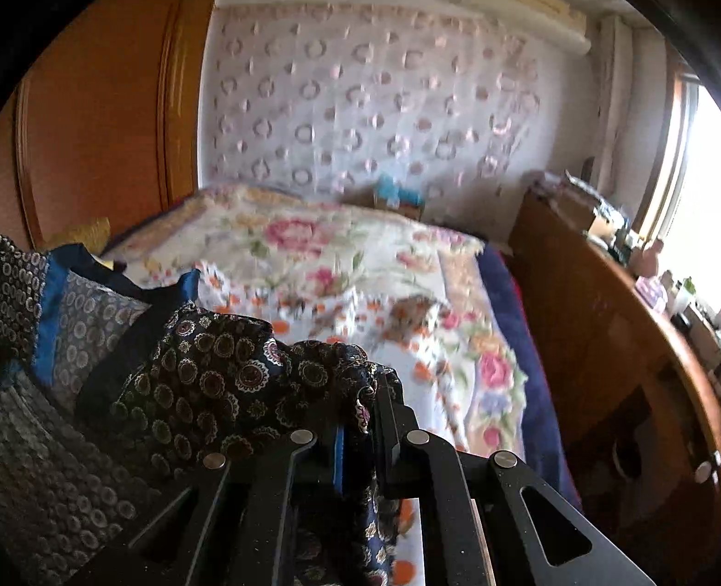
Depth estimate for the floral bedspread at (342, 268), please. Somewhere near 0.91 metres.
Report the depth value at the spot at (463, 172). Close to 1.72 metres.
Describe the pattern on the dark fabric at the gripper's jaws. It has pale, round medallion-like motifs scattered over a dark background.
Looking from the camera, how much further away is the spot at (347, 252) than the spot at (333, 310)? Something like 0.31 metres.
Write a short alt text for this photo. A gripper holds up dark patterned fabric in front of a bed in a bedroom with a window on the right.
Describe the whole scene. A black gripper is in the foreground with dark patterned cloth bunched at its jaws. Behind it is a bed covered in flowery fabric, with a tall wooden panel to the left and a decorated surface at the far end. On the right, a wooden desk cluttered with small items stands beside a bright window.
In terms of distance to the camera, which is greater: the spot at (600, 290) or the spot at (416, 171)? The spot at (416, 171) is further.
